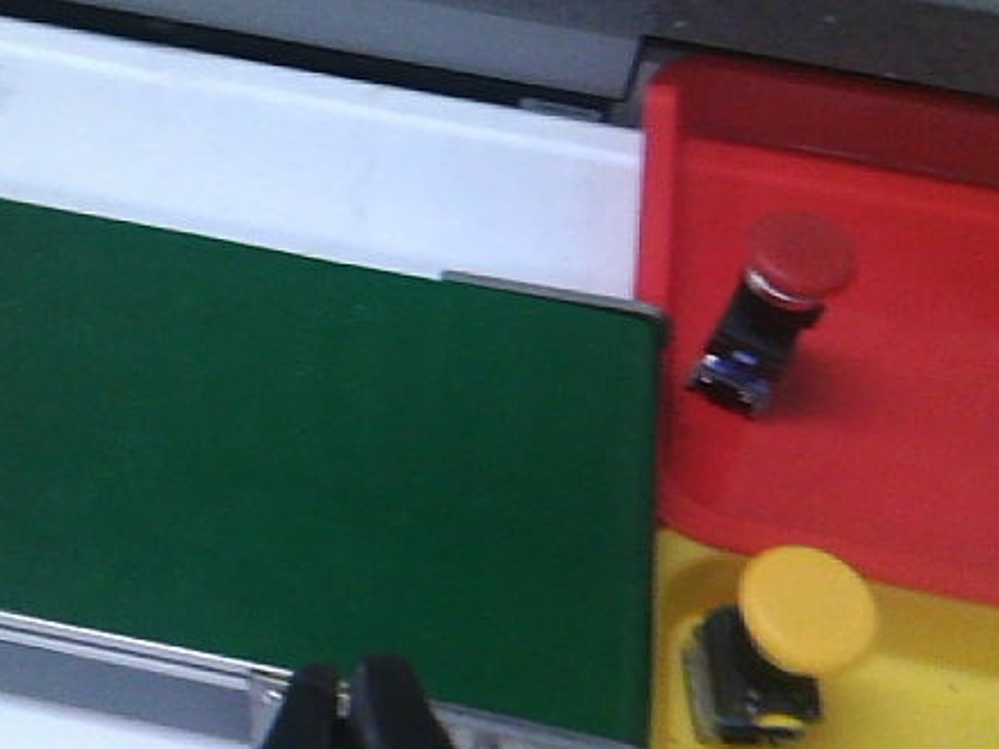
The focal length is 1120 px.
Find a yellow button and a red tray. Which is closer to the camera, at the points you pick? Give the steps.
Yellow button: at (808, 606), depth ≈ 31.7 cm
Red tray: at (913, 449), depth ≈ 43.8 cm
Depths: 31.7 < 43.8
Answer: yellow button
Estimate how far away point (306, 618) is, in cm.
31.7
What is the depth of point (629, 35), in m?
0.502
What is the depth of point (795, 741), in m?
0.373
